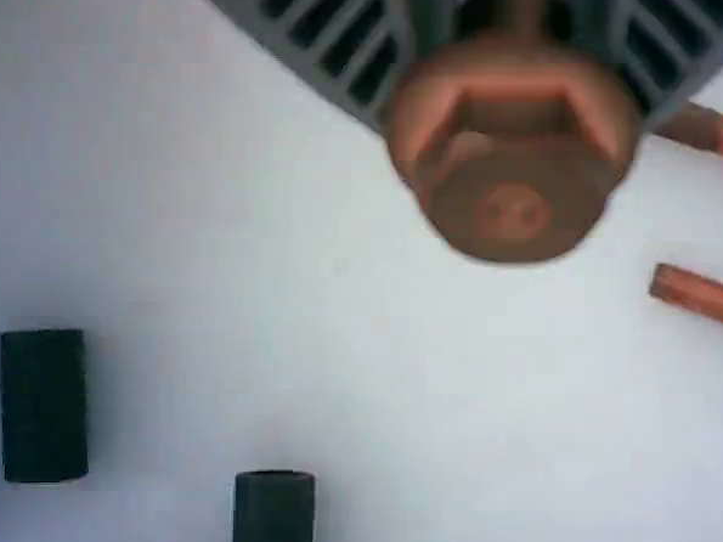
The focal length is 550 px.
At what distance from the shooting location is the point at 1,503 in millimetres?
291

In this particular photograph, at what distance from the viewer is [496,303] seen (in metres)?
0.28

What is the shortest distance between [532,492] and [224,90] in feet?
0.85

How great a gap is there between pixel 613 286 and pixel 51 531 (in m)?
0.32

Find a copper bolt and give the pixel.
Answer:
[510,145]

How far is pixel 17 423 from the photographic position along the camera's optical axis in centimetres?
25.8

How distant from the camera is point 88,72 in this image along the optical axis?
29.0cm

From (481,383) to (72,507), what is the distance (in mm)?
223

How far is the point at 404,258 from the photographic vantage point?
28.3 centimetres

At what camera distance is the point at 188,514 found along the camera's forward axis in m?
0.28

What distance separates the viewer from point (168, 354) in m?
0.29

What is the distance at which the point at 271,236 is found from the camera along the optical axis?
288mm

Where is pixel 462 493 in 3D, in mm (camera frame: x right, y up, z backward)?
(51, -113, -276)

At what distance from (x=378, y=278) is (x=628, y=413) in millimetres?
143

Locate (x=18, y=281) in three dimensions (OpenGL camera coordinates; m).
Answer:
(-0.181, -0.006, -0.294)
